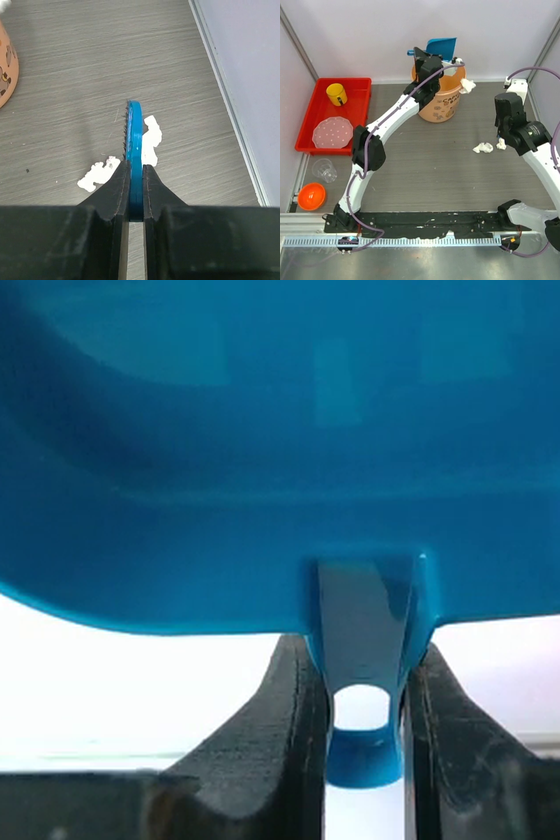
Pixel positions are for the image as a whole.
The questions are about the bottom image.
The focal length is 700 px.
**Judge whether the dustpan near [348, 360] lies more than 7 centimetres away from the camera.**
Yes

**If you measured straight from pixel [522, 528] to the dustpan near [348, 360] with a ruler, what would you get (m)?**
0.039 metres

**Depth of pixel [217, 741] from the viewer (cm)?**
8.8 centimetres

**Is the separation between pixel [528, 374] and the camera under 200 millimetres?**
Yes

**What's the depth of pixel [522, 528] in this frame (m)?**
0.109 metres

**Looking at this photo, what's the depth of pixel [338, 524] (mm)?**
116 millimetres

